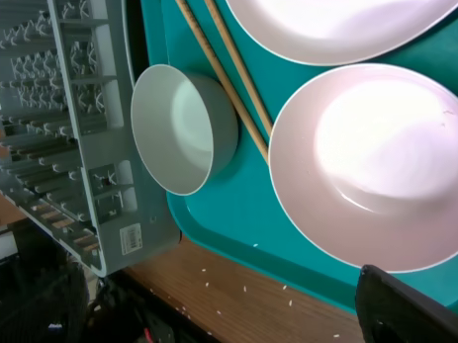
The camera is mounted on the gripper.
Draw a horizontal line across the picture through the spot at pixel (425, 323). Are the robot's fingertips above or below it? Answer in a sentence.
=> In the picture, the robot's fingertips are above the spot at pixel (425, 323).
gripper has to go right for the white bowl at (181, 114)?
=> No
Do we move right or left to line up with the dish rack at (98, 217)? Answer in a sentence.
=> To center on the dish rack at (98, 217), the arm must translate left.
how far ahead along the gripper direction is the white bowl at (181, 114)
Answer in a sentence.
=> Measured along the approach axis, the fingertips are short of the white bowl at (181, 114) by 25.8 cm.
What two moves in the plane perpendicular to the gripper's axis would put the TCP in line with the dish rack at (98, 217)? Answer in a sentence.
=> The alignment correction needed for the dish rack at (98, 217) in the gripper frame is 12.9 cm left and 12.1 cm down.
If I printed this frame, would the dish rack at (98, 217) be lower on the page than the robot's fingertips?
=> No.
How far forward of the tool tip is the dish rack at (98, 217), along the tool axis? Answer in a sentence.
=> Projected onto the approach axis, the distance from the fingertips to the dish rack at (98, 217) comes to 21.0 cm.
